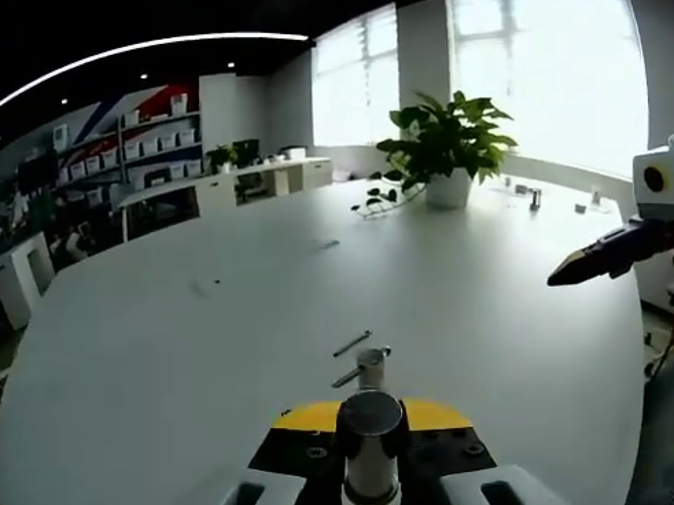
the metal pin seen at (x=372, y=439) to point (x=439, y=37) dist: 10ft
distance camera to point (x=439, y=37): 7ft
distance camera to point (x=170, y=261): 2ft
estimated 3D distance, point (x=170, y=261) to point (x=147, y=110): 17ft
